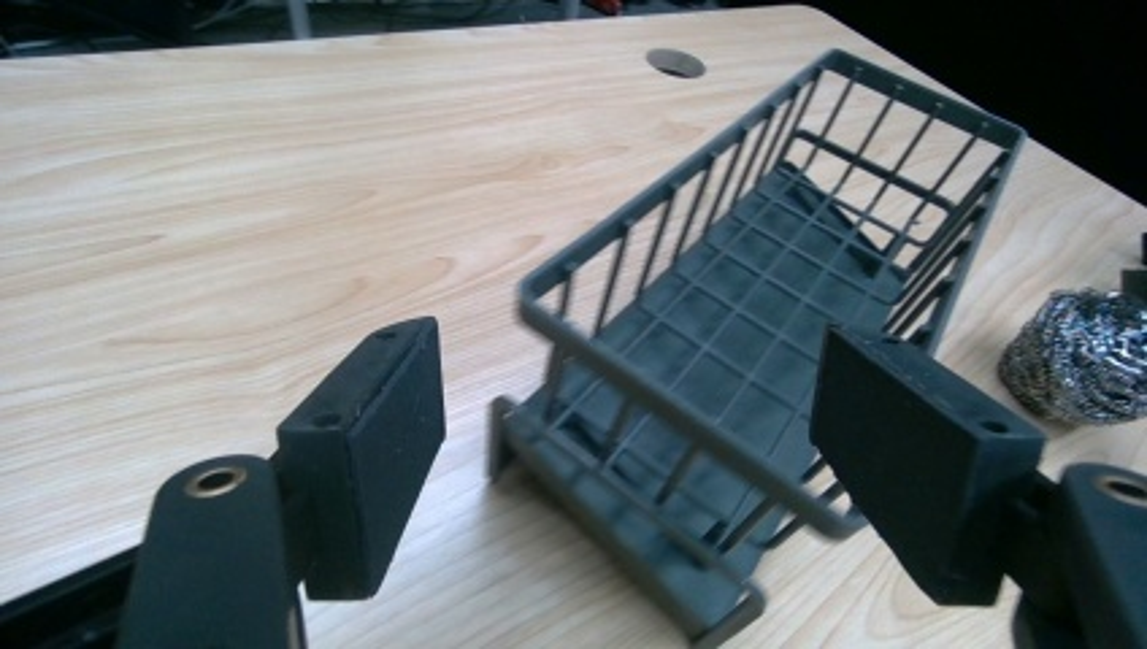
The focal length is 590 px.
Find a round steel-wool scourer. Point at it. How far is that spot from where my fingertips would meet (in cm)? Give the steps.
Where the fingertips would meet: pixel (623, 363), depth ≈ 11.4 cm
Round steel-wool scourer: pixel (1072, 363), depth ≈ 25.1 cm
Forward = object depth - fingertip depth = 25.1 - 11.4 = 13.7 cm
Right of the fingertips ≈ 20.6 cm
Down from the fingertips ≈ 0.9 cm
Distance = √(forward² + right² + down²) = √(13.7² + 20.6² + 0.9²) = 24.8 cm
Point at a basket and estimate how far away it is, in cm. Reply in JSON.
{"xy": [680, 339], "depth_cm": 24.1}
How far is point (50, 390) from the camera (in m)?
0.211
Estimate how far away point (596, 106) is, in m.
0.408
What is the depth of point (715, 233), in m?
0.290
